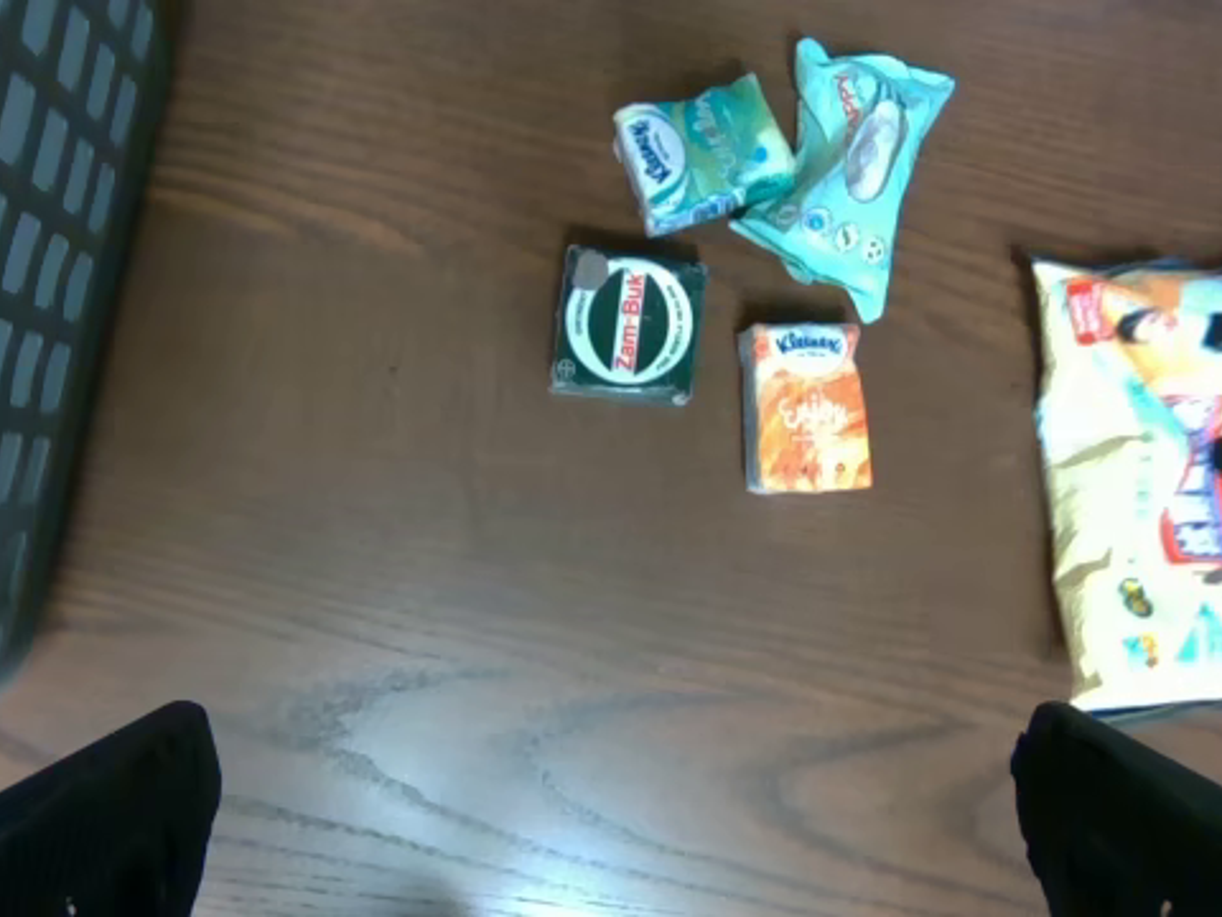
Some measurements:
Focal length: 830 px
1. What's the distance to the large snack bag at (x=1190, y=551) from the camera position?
Approx. 38.0 centimetres.
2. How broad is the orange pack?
Approx. 5.1 centimetres.
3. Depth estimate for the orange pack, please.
Approx. 35.6 centimetres.
